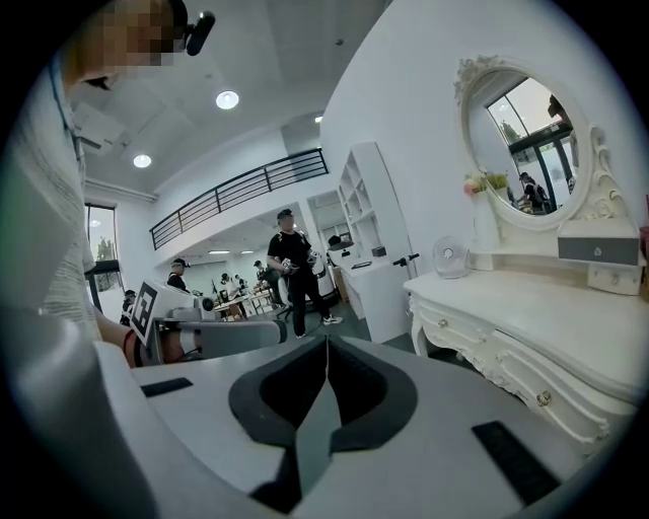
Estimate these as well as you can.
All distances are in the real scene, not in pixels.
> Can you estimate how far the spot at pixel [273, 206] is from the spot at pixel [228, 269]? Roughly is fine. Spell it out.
Two hundred sixty-nine centimetres.
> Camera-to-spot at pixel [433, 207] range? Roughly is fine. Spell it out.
Eighty-seven centimetres.
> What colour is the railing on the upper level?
Black
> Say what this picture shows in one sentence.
A fisheye view past a gripper shows a white room with a decorative dressing table and mirror on the right and several people in the room.
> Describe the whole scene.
A wide, round-edged view shows a bright, high-ceilinged room with white walls and an upper level behind a railing. On the right is an ornate white dressing table with an oval mirror, and part of a person is close to the camera on the left. Further back, a person in dark clothes and a cap is standing, with more people and tables behind.
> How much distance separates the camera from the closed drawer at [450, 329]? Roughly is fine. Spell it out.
Forty-four centimetres.
